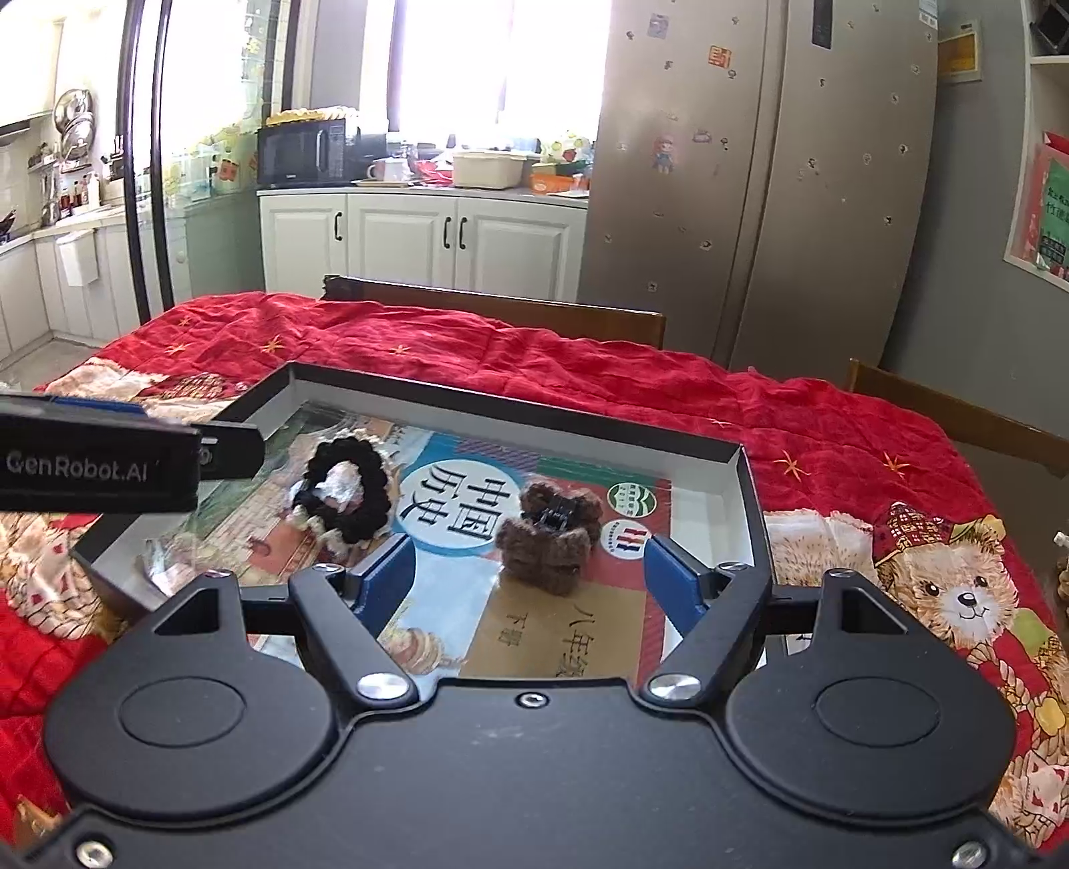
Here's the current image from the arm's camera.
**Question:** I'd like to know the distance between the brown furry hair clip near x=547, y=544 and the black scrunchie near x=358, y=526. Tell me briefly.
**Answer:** It's about 9.4 cm.

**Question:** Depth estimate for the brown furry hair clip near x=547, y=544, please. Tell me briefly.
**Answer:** Somewhere near 22.0 cm.

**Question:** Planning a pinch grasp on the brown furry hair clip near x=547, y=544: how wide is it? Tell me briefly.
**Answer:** It's about 3.9 cm across.

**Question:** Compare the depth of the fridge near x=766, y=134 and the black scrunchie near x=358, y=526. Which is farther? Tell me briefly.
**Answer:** That's the fridge.

